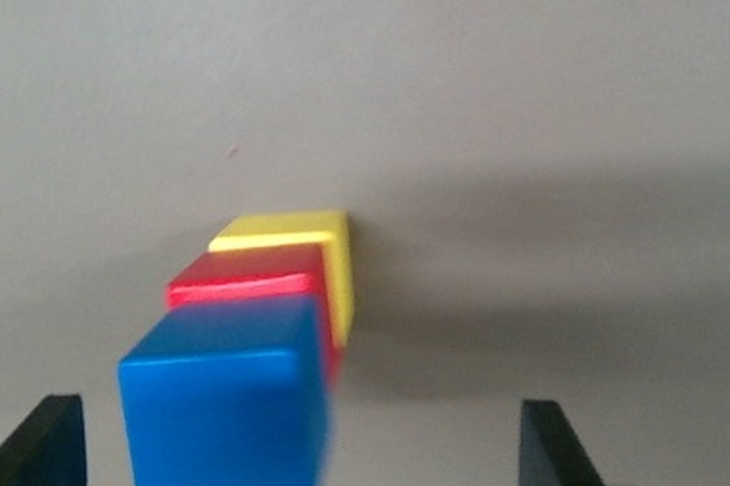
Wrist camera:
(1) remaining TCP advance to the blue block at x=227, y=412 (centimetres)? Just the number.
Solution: 2.2
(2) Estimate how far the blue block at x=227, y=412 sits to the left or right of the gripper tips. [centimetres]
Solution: 2.2 left
